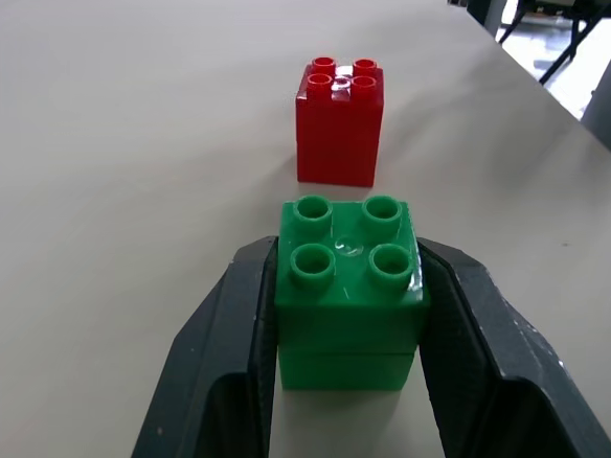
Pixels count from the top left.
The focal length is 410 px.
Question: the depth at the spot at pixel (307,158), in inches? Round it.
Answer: 7 in

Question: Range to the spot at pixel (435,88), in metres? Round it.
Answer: 0.24 m

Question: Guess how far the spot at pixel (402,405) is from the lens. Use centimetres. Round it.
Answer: 9 cm

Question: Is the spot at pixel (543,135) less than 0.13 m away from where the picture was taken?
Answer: no

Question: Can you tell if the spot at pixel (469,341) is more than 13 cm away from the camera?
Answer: no

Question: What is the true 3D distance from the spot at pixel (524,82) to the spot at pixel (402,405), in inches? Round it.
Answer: 9 in

